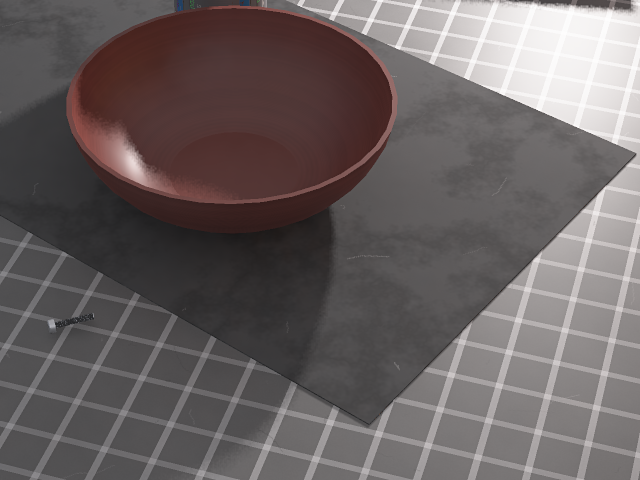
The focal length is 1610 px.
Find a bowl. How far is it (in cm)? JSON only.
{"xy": [232, 116], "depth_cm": 101.1}
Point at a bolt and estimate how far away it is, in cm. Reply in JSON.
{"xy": [68, 322], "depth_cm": 87.5}
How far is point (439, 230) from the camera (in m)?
0.943
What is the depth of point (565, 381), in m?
0.855
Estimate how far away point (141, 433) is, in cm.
82.3
